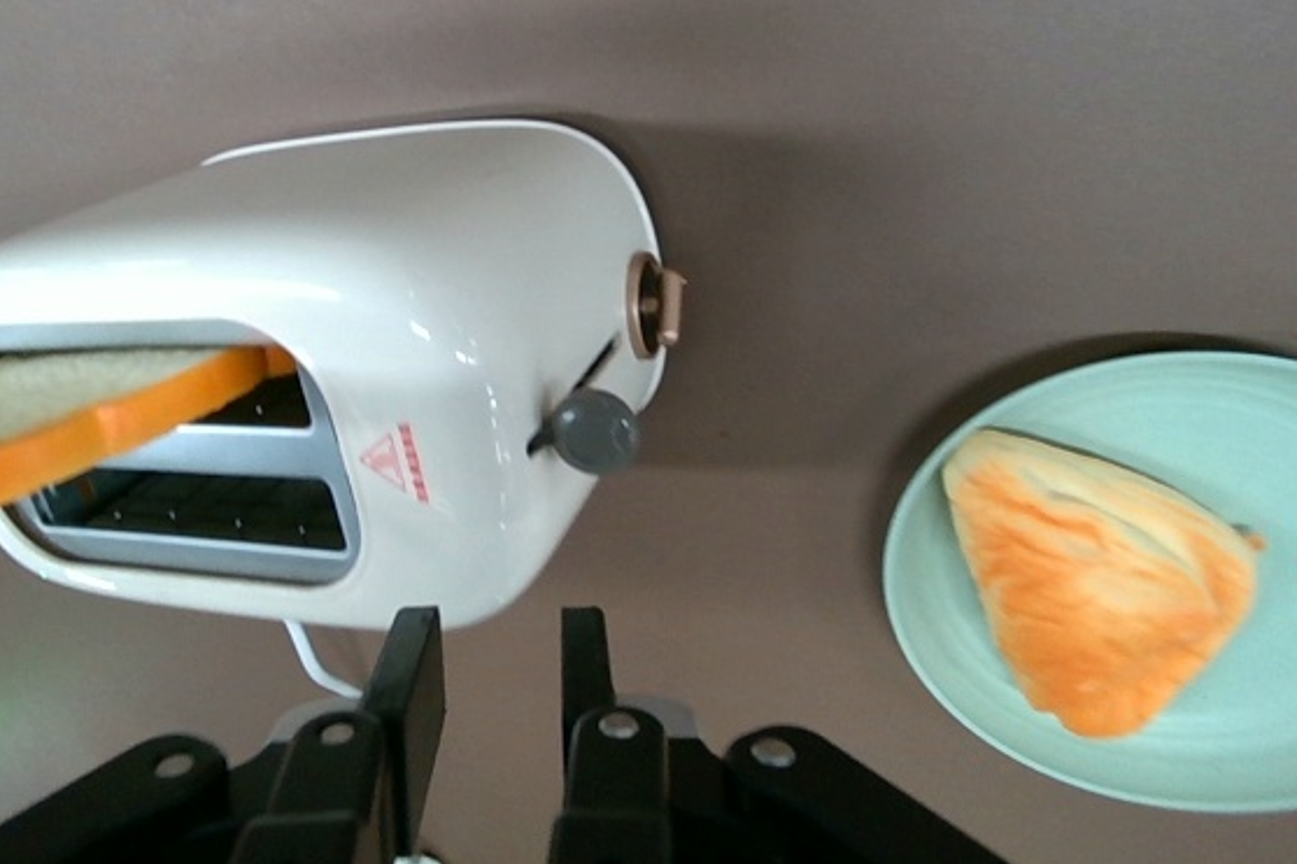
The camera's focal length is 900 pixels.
(1) Estimate the toaster button's real width, not how big it looks in the image. Measure in millimeters. Digits only.
Solution: 24
